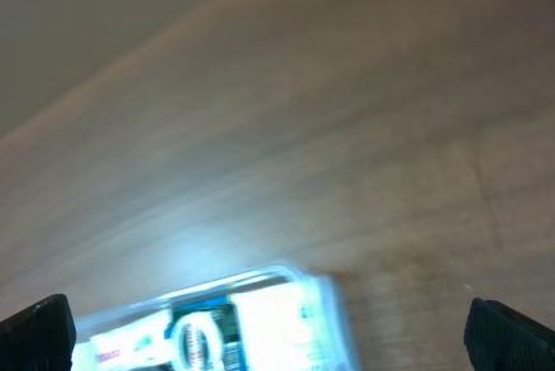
The arm's lateral step to align the jaws with the container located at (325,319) is 3.4 centimeters to the right.
The along-axis distance from the fingertips to the container works out to 17.1 centimeters.
To face the container head-on, the arm should shift in its camera frame down.
